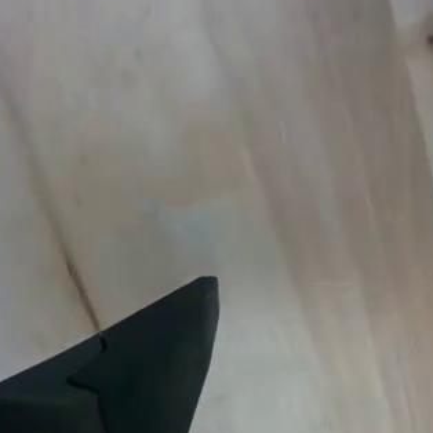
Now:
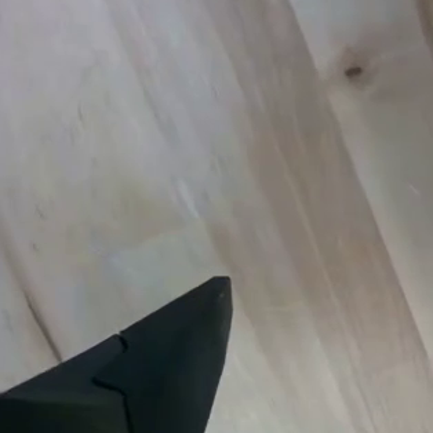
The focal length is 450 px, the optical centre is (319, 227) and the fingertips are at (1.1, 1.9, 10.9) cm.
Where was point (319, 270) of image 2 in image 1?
[375, 248]
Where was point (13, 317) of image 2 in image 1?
[49, 274]
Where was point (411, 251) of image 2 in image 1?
out of view
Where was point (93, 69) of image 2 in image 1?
[154, 6]
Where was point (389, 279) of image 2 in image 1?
out of view
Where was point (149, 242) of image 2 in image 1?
[201, 202]
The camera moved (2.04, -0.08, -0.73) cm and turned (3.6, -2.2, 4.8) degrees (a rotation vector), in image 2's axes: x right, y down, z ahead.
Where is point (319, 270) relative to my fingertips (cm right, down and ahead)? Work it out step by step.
In image 1: (375, 248)
Lens distortion: small
Corrected for the turn = (375, 248) rotated by (-3.6, 2.2, -4.8) degrees = (396, 271)
Shift in x = 396 − 319 = 77 px
Pixels from centre = 396 − 319 = 77 px
Depth = (focal length × move right − pixels from centre × move ahead) ÷ shift = (450 × 2.04 − 77 × (-0.73)) ÷ 77 = (918 − (-56.21)) ÷ 77 = 974.21 ÷ 77 = 12.7 cm
Right of the camera = (x − centre x) × depth ÷ focal length = (319 − 319) × 12.7 ÷ 450 = 0.0 cm
Down from the camera = (y − centre y) × depth ÷ focal length = (270 − 227) × 12.7 ÷ 450 = 1.2 cm
Offset = (right, down, depth) − fingertips = (0.0, 1.2, 12.7) − (1.1, 1.9, 10.9) = (-1.1, -0.7, 1.8) cm
Is that point where the fingertips would close? no
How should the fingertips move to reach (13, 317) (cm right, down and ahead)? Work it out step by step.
In image 1: (49, 274)
Lens distortion: small
Corrected for the turn = (49, 274) rotated by (-3.6, 2.2, -4.8) degrees = (75, 323)
Shift in x = 75 − 13 = 62 px
Pixels from centre = 75 − 319 = -244 px
Depth = (focal length × move right − pixels from centre × move ahead) ÷ shift = (450 × 2.04 − (-244) × (-0.73)) ÷ 62 = (918 − 178.12) ÷ 62 = 739.88 ÷ 62 = 11.9 cm
Right of the camera = (x − centre x) × depth ÷ focal length = (13 − 319) × 11.9 ÷ 450 = -8.1 cm
Down from the camera = (y − centre y) × depth ÷ focal length = (317 − 227) × 11.9 ÷ 450 = 2.4 cm
Offset = (right, down, depth) − fingertips = (-8.1, 2.4, 11.9) − (1.1, 1.9, 10.9) = (-9.2, 0.5, 1.0) cm
Is that point where the fingertips would close? no
